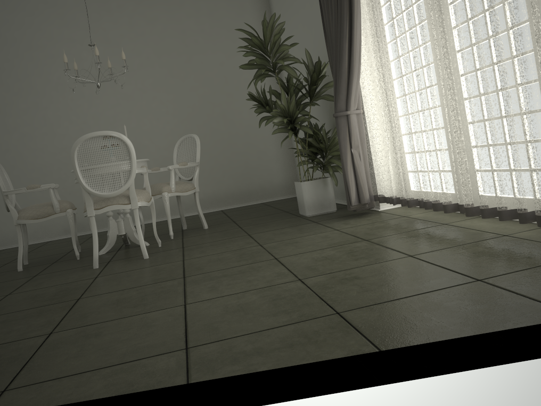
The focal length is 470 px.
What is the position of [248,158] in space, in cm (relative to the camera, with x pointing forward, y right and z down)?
(716, -34, -68)

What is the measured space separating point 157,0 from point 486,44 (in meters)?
5.58

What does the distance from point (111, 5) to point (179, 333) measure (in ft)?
20.1

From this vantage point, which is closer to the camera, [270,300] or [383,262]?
[270,300]

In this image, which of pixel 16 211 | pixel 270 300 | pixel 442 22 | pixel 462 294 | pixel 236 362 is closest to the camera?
pixel 236 362

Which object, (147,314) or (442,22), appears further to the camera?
(442,22)

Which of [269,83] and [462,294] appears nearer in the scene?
[462,294]

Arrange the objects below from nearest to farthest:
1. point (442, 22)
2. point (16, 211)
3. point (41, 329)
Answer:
point (41, 329) < point (442, 22) < point (16, 211)

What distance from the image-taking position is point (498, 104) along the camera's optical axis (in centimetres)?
250

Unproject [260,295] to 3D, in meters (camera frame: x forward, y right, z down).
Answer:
(2.28, -0.05, 0.44)

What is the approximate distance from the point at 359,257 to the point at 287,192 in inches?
182

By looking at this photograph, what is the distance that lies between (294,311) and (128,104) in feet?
18.4

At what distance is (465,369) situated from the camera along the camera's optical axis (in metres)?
1.49

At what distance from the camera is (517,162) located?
238 cm

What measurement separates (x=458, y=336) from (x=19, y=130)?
665cm

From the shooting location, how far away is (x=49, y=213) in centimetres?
431

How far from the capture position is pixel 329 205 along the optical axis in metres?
4.80

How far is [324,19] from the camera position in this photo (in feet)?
13.8

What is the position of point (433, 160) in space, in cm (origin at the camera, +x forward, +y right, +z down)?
(318, 111, -29)

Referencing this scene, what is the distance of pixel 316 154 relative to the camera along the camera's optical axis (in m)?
5.12

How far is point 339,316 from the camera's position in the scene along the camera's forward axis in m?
1.83

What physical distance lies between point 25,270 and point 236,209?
123 inches

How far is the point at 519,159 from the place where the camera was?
7.81ft
